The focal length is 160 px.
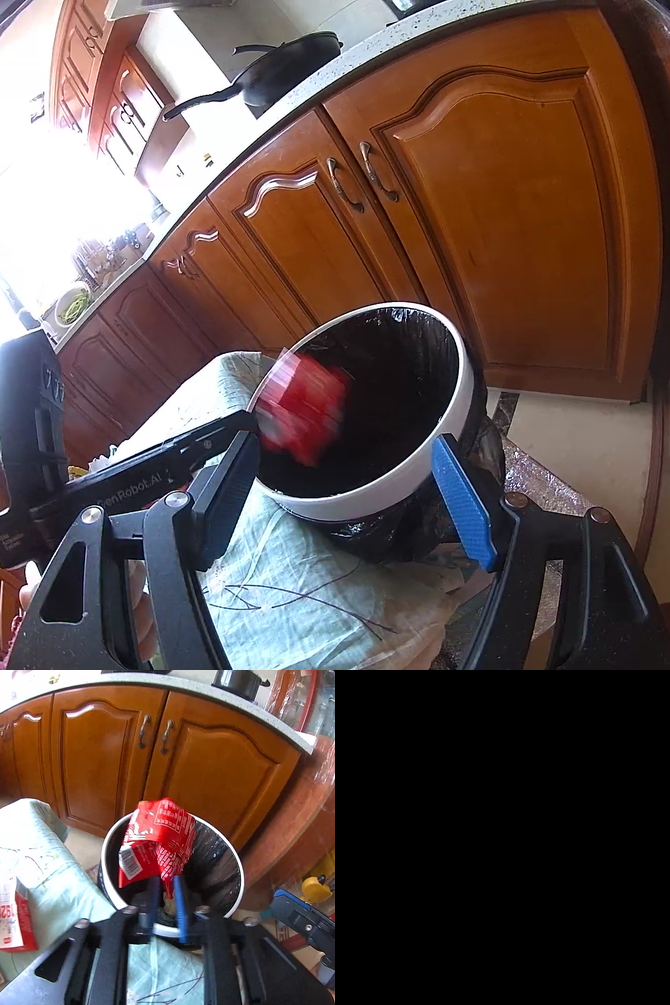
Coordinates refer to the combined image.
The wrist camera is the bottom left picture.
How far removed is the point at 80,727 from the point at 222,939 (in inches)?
24.93

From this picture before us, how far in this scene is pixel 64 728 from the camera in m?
0.394

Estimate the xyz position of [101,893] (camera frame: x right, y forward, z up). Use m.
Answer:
(-0.077, 0.168, -0.066)

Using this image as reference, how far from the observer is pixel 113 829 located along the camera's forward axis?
204 mm

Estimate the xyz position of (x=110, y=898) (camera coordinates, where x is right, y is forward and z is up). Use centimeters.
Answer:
(-6.3, 16.1, -6.9)

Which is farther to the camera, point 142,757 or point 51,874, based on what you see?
point 142,757

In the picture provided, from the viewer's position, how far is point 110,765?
483mm

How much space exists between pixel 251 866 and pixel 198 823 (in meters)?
0.486

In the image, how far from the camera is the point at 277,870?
436 millimetres

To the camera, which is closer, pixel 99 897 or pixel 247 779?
pixel 99 897

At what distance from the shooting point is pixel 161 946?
5.63 inches

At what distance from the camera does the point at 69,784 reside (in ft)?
1.849

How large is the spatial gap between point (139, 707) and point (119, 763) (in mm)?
201

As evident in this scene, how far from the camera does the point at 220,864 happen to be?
0.263 metres

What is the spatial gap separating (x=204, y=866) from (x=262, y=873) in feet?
1.247

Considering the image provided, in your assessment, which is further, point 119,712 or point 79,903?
point 119,712

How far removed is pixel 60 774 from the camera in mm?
531
